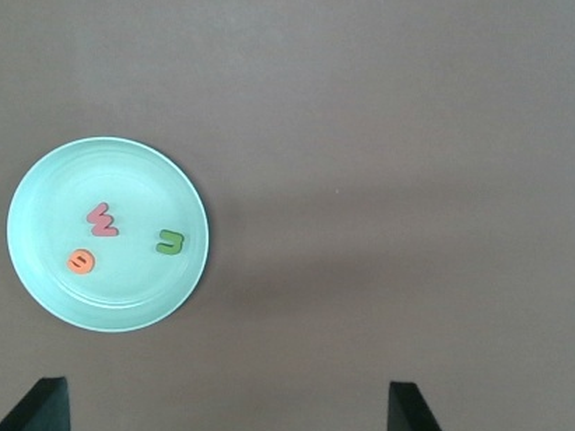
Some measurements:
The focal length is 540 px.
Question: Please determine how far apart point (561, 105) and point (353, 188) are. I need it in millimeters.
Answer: 226 millimeters

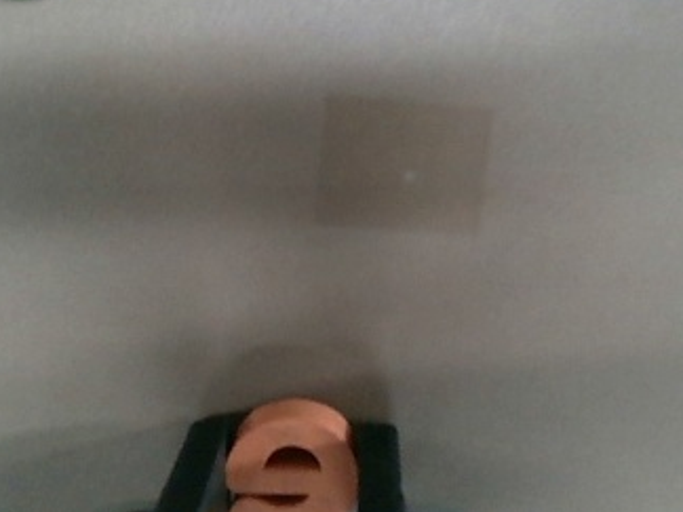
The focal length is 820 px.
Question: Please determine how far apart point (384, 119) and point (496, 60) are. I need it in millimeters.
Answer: 22 millimeters

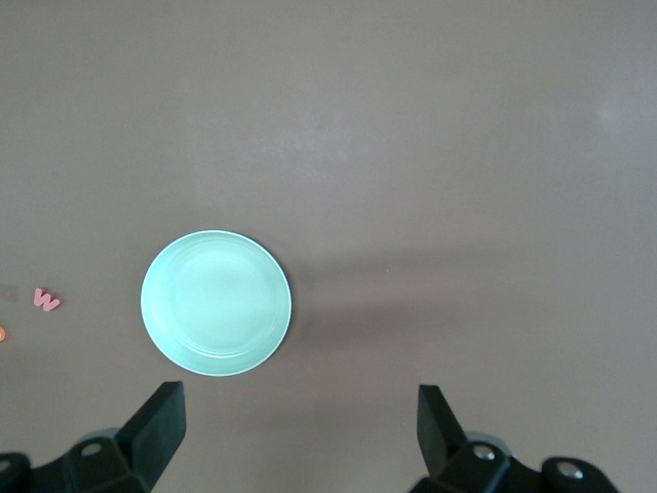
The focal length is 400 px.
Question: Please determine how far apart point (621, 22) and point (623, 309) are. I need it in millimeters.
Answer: 379 millimeters

